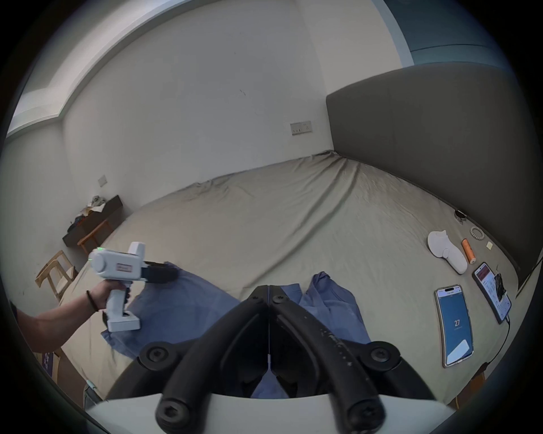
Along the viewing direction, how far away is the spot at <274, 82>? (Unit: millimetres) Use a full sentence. The spot at <274, 82> appears at a camera distance of 966 mm.
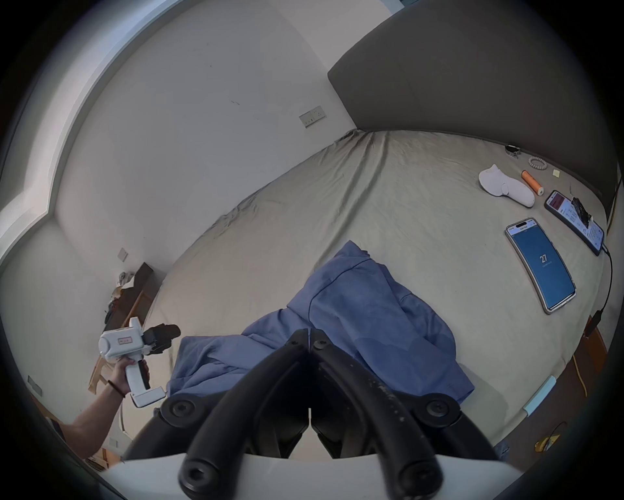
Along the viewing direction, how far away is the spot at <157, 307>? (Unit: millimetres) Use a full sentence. The spot at <157, 307> appears at a camera distance of 861 mm.
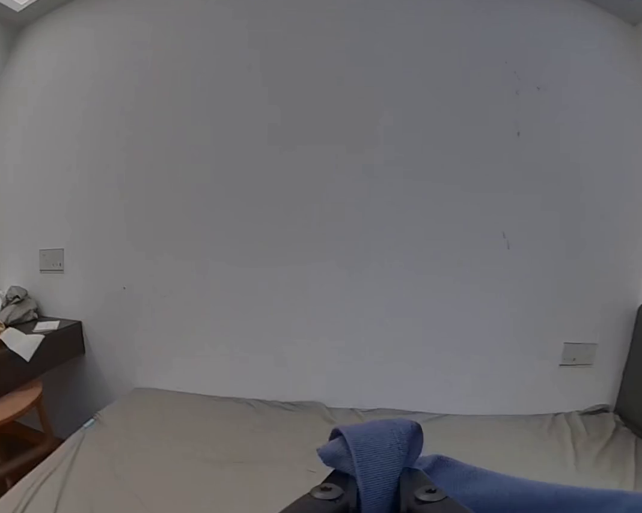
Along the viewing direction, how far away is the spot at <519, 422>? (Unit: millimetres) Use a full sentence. The spot at <519, 422> appears at a camera distance of 971 mm.
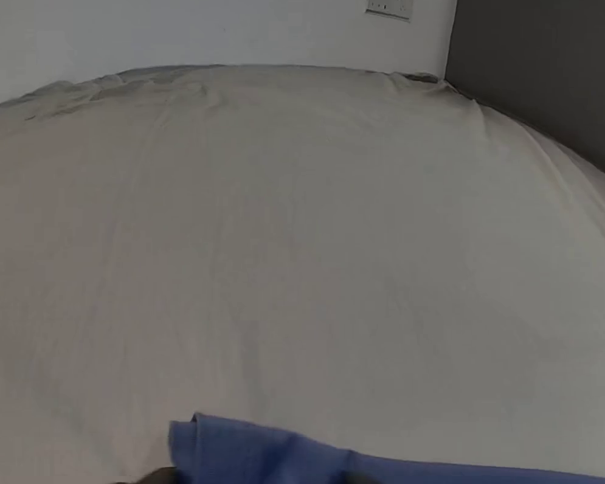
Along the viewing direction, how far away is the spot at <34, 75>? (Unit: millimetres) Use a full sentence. The spot at <34, 75> appears at a camera distance of 717 mm.
